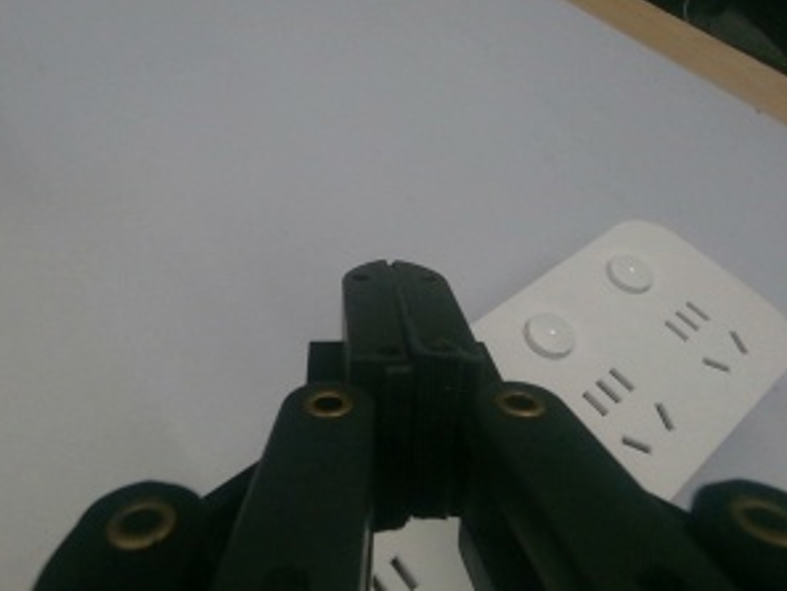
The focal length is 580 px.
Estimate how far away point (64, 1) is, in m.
0.325
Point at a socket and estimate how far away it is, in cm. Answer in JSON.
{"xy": [634, 332], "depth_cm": 17.7}
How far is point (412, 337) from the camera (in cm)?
7.5
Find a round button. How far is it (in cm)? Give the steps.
Location: (549, 332)
Edges: (525, 335), (573, 335)
Span in the image = 573 - 525 = 48 px
Actual span ≈ 1.5 cm
Depth = focal length × actual span / span in the image = 580 × 1.5 / 48 = 18.1 cm
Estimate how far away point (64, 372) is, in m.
0.186
